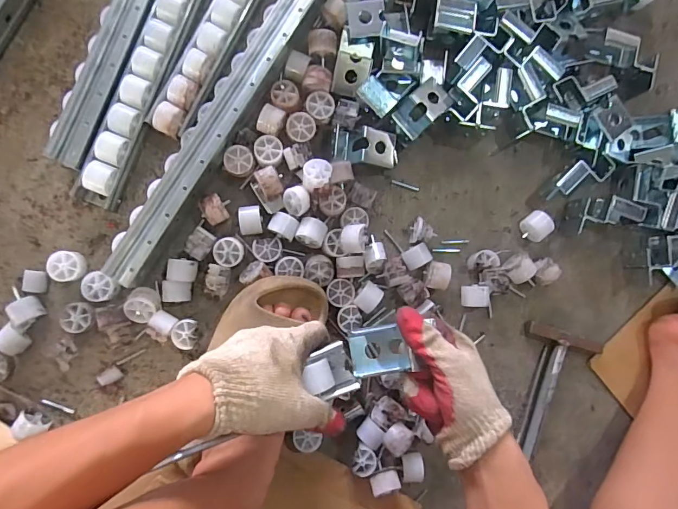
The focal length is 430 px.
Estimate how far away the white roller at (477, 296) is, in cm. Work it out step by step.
Edges: (460, 296), (490, 296)
True span ~ 3.8 cm
Span in the image = 490 - 460 = 30 px
Depth = focal length * true span / span in the image = 430 * 3.8 / 30 = 54.5 cm
